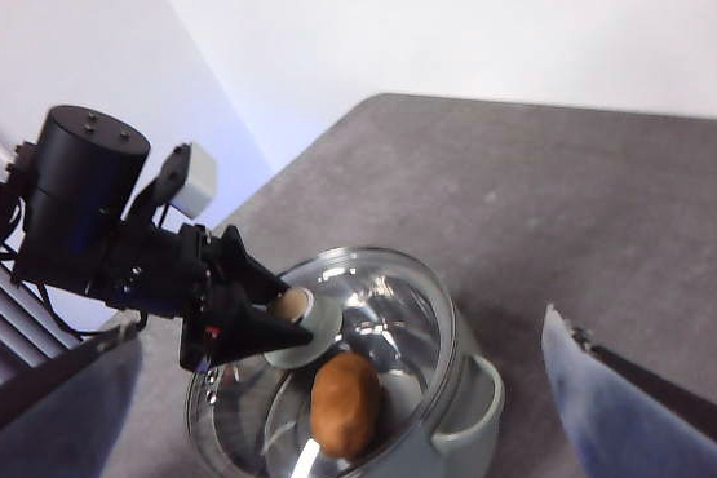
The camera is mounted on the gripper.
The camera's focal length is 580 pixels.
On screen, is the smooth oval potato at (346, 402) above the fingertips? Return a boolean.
false
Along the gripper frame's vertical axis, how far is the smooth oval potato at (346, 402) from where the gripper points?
down by 0.210 m
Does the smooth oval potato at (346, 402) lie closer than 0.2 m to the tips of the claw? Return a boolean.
false
